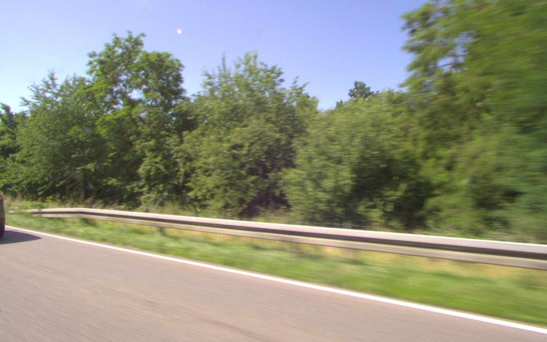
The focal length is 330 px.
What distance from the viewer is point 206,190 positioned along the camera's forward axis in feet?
67.1

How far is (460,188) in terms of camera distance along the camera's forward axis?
46.2ft

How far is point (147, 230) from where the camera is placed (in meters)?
9.56

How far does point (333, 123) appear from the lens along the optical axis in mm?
16977

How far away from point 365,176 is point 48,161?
74.3 feet

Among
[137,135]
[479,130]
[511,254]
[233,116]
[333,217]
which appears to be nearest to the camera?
[511,254]

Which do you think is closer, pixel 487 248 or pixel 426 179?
pixel 487 248

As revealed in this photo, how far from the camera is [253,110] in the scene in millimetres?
21108

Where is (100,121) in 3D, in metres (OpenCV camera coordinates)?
(-11.09, -3.05, 21.59)

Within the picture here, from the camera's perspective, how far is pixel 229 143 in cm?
1899

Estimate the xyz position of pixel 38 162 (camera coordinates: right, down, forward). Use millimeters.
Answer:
(-18051, -619, 25976)

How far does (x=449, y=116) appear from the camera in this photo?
16.5 metres

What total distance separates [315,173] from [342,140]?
6.49 ft

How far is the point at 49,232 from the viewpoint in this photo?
34.0 feet

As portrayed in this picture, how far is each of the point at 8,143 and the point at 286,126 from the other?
1914 centimetres

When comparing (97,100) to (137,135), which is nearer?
(97,100)

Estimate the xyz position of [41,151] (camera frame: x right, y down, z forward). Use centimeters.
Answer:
(-1509, -123, 2204)

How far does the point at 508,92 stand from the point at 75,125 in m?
27.1

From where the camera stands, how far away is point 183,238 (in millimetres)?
8120

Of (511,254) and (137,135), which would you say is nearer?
(511,254)

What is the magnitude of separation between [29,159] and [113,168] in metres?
7.79

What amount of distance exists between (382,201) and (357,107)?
16.5 ft

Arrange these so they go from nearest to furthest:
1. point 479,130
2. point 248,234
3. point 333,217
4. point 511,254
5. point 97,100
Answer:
point 248,234
point 511,254
point 479,130
point 333,217
point 97,100
